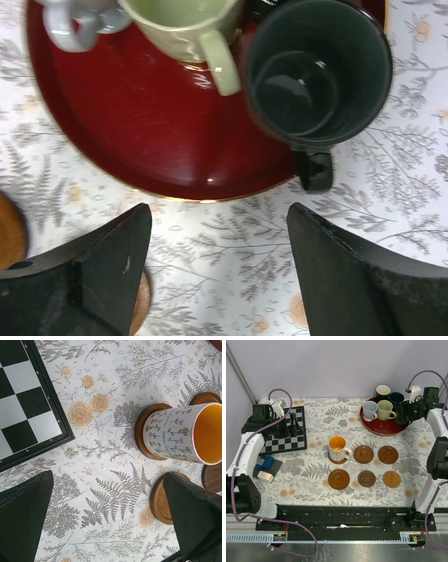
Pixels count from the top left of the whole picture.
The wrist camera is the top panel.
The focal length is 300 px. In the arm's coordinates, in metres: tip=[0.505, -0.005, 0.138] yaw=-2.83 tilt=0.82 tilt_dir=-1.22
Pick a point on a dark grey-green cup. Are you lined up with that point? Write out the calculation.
Dark grey-green cup: at (316, 70)
Where the gripper would land if it went straight down: (226, 185)
Offset right in the image: about 0.079 m
Offset up in the image: about 0.099 m
Image right, in the arm's axes = (cos(yaw), sin(yaw)) = (cos(-2.83), sin(-2.83)) = (-0.952, -0.307)
Image up, in the arm's axes = (-sin(yaw), cos(yaw)) = (0.307, -0.952)
Move = offset right * image right + offset up * image up = 0.079 * (-0.952, -0.307) + 0.099 * (0.307, -0.952) = (-0.045, -0.119) m
Target = tip + move = (0.505, -0.005) + (-0.045, -0.119) = (0.460, -0.124) m
Distance to move = sqrt((-0.045)^2 + (-0.119)^2) = 0.127 m
Lined up (within 0.02 m)? 0.127 >= 0.02, so no
